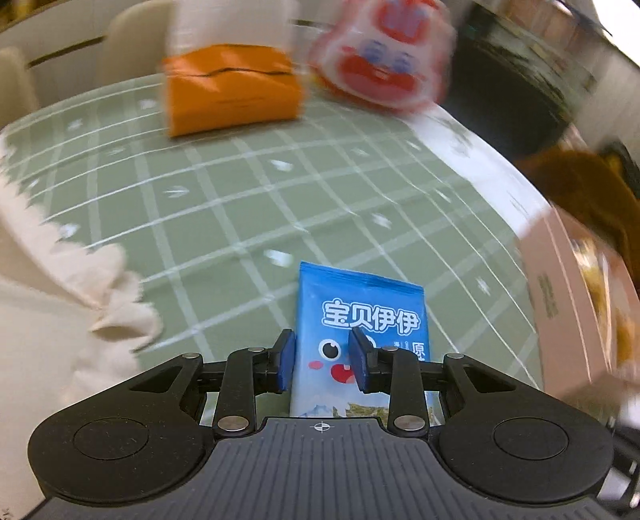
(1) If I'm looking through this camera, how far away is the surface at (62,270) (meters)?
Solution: 0.143
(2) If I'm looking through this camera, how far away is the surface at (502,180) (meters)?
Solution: 0.379
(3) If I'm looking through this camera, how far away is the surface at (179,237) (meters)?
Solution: 0.197
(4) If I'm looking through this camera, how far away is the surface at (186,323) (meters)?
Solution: 0.163
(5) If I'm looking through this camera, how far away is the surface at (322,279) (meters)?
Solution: 0.165
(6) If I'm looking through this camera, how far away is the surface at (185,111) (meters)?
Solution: 0.239
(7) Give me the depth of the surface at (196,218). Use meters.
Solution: 0.210
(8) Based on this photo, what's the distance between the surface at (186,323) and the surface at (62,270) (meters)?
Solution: 0.098
